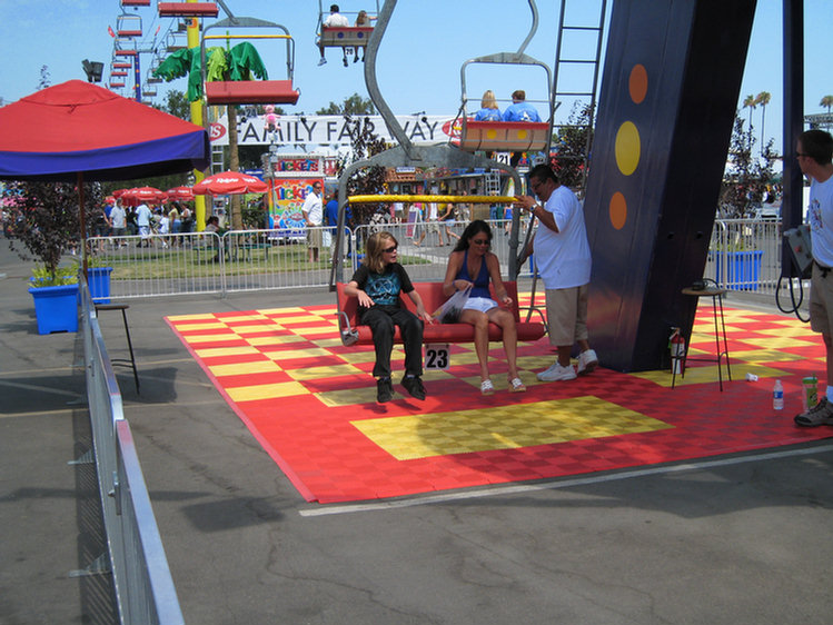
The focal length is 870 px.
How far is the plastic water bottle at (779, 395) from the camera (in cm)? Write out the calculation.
Endpoints: (778, 379), (778, 410)
Physical size ~ 24.6 cm
Size in pixels = 410 - 379 = 31 px
Distance = focal length * physical size / size in pixels = 870 * 24.6 / 31 = 690.4 cm
